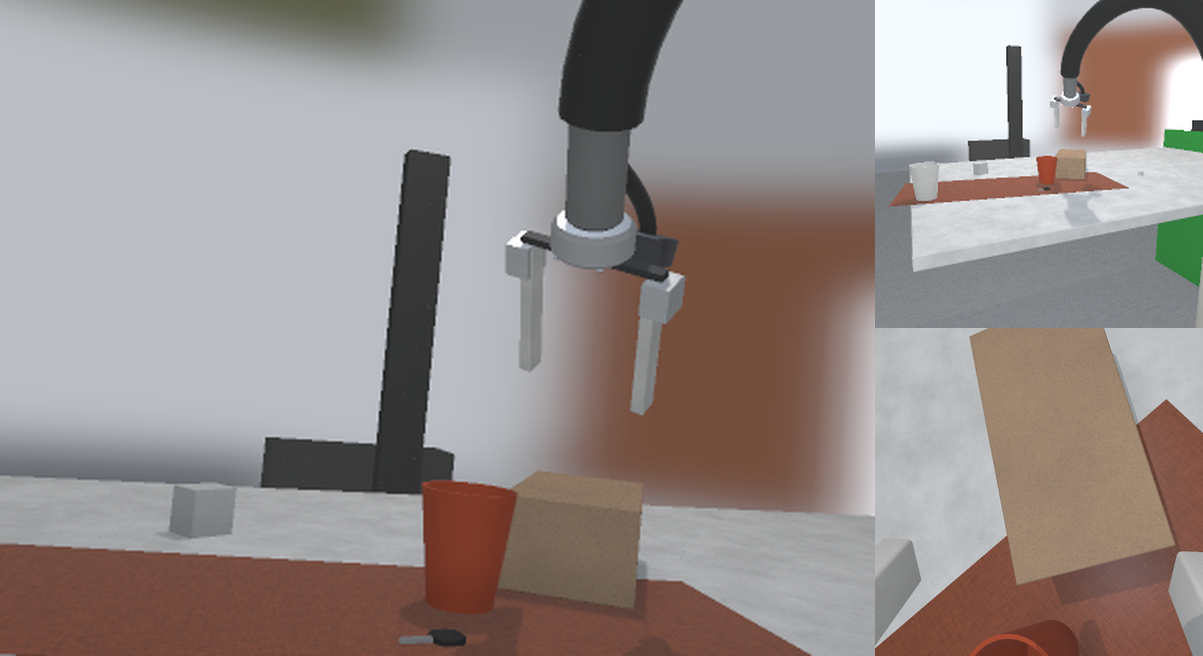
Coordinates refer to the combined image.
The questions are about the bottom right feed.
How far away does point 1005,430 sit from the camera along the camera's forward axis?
230mm

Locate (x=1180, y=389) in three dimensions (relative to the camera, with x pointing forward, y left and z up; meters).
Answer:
(0.261, -0.134, 0.097)

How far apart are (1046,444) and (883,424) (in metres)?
0.265

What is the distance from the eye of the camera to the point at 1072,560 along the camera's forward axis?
0.634 ft

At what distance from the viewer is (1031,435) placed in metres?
0.222

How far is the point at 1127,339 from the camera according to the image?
11.42 inches

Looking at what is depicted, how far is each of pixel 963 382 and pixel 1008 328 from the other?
12.3cm

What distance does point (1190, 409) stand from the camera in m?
0.255

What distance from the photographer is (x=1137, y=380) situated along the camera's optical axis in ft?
0.913

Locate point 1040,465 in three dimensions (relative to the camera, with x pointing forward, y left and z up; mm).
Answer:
(214, -2, 19)

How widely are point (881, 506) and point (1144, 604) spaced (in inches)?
12.21

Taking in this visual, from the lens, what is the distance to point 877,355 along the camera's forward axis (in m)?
0.414

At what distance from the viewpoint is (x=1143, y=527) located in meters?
0.180
